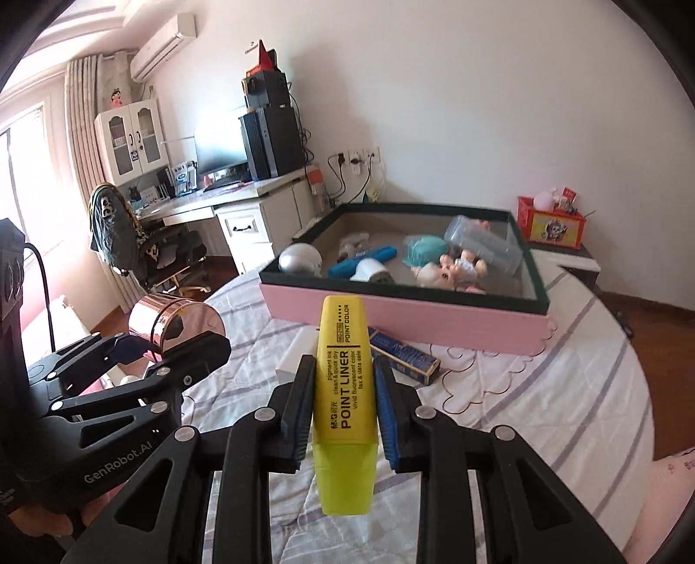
Where along the depth axis is pixel (118, 253), counting from the camera in inches?
45.7 in.
How far away does pixel (557, 219) sit from the point where this was shot in inches?
34.3 in.
What depth does the camera see pixel (527, 352) at in inches?
7.6 in.
how far away is pixel (294, 467) from the camera in this shot
Answer in inches.
2.6 in.
Let me know the depth of pixel (158, 378). Answer in inches.
3.7 in.
From the camera, how far is pixel (208, 328) in inches?
5.3 in.
What distance separates pixel (212, 224) from the camera in inches?
81.0 in.
I'm wondering how far pixel (557, 219) is from pixel (118, 253). Answer in inches.
90.9 in.
